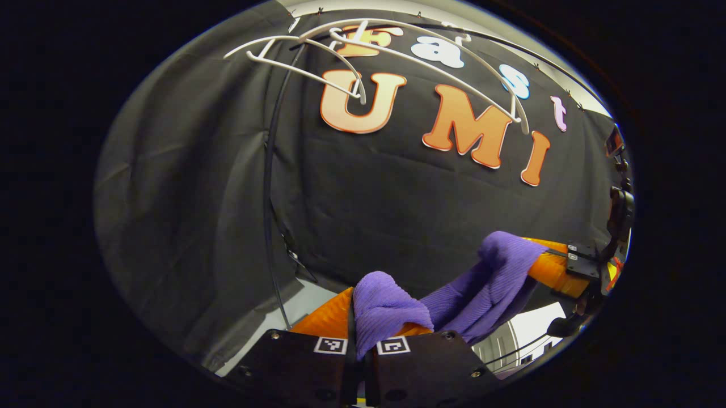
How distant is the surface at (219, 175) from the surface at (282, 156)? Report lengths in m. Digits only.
0.290
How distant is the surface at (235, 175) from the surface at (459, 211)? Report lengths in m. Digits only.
0.880
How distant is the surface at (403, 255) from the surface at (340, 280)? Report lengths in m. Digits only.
0.411
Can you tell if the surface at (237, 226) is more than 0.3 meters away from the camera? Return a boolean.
True
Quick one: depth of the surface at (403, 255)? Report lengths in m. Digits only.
0.758
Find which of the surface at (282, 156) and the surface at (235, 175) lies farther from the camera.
surface at (282, 156)
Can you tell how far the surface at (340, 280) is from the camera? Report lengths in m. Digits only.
0.921
